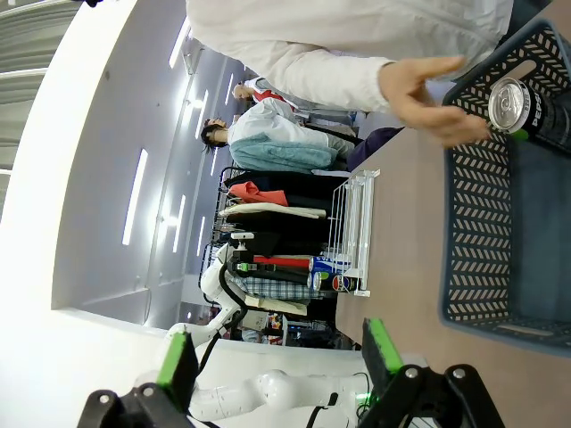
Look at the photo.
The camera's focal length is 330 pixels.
> depth from camera for the surface at (452,31)
No need to be exact. Tell me briefly.
Depth: 45 centimetres.
> Tell me how far into the scene the surface at (479,25) sits, measured from the camera. No need to be exact. Tell me briefly.
Roughly 43 centimetres.
> From the surface at (470,392), how far is the surface at (452,31)? No need to be exact. Tell me briefly.
Approximately 60 centimetres.
